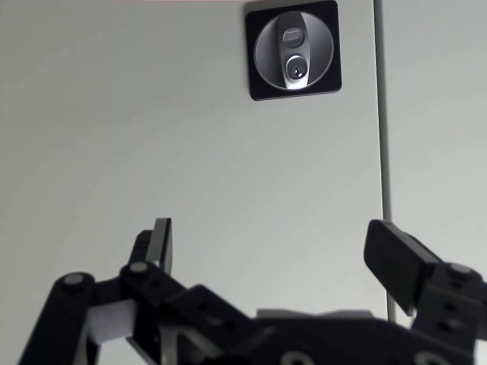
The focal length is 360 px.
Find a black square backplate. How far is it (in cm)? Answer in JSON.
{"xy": [320, 86], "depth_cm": 34.1}
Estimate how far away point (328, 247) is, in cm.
35.8
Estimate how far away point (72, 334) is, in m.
0.085
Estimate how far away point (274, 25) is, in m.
0.341
